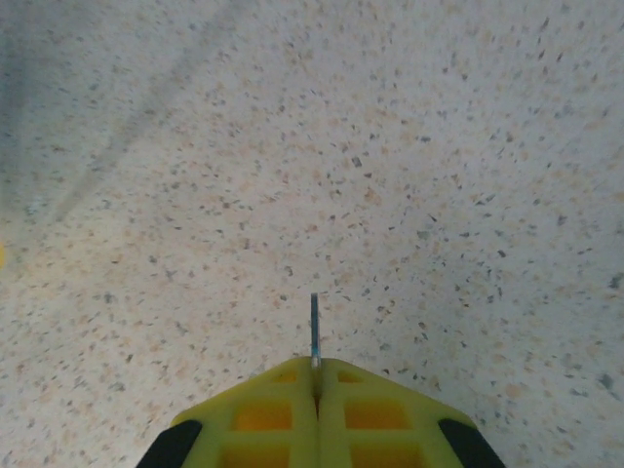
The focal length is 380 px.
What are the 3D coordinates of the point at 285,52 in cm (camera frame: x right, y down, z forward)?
(-1.3, -8.8, 18.0)

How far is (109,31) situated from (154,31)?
3.1 cm

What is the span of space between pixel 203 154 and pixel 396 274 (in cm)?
10.3

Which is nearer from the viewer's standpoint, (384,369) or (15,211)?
(384,369)

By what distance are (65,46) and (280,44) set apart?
13.6cm

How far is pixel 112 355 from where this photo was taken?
6.31 inches

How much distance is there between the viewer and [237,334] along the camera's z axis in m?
0.149

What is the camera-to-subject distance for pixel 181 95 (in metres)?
0.189

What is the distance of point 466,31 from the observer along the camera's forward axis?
0.522 ft

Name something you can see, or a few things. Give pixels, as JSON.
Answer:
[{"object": "slim dark grey metal key", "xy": [315, 330]}]

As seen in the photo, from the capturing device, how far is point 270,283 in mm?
152

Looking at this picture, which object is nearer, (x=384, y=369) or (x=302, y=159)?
(x=384, y=369)

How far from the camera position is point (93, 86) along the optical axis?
0.675 ft

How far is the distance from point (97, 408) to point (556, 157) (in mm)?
204

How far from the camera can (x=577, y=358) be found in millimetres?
120

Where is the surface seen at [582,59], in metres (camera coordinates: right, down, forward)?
(0.103, -0.068, 0.144)

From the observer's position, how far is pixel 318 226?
15.3cm

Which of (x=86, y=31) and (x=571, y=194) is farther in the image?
(x=86, y=31)
